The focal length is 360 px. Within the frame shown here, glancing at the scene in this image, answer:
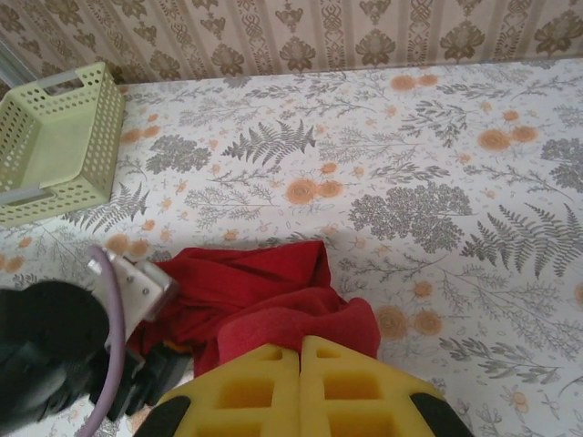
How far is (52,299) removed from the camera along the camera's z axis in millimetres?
217

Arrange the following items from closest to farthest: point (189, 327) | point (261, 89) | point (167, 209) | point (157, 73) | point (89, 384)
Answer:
point (89, 384) < point (189, 327) < point (167, 209) < point (261, 89) < point (157, 73)

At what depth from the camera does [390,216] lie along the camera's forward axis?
46.9cm

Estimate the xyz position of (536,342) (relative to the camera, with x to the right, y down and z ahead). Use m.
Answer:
(0.248, 0.127, 0.360)

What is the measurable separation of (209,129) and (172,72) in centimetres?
21.1

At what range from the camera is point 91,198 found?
1.854 ft

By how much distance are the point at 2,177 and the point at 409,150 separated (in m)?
0.69

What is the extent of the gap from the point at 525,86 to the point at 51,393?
2.219ft

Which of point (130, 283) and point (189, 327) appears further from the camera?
point (189, 327)

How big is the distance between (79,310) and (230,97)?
52.4cm

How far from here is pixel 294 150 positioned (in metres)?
0.56

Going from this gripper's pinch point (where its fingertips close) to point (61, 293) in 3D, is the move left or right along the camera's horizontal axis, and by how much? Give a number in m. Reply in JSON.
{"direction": "left", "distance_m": 0.149}

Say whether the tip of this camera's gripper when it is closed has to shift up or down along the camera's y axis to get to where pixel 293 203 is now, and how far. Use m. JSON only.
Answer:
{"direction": "up", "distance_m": 0.057}

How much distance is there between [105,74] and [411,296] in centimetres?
65.4

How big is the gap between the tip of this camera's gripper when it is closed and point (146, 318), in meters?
0.26

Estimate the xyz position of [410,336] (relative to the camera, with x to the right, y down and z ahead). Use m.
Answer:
(0.127, 0.129, 0.387)

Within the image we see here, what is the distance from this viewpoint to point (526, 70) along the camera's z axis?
1.826 ft

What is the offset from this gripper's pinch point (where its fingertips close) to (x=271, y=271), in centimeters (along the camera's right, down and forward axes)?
(-2.6, 2.2, 29.1)

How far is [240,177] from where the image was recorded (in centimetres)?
55.6

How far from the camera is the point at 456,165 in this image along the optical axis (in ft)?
1.61

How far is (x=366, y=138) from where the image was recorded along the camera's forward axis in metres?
0.55

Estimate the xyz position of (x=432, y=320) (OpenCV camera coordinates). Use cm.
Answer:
(15.3, 11.2, 39.1)

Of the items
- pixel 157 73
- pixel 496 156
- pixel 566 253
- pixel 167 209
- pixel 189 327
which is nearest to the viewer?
pixel 189 327

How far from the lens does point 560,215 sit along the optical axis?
0.42 m

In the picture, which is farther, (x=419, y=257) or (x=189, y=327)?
(x=419, y=257)

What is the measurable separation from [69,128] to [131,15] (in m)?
0.26

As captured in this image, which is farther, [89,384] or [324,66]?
[324,66]
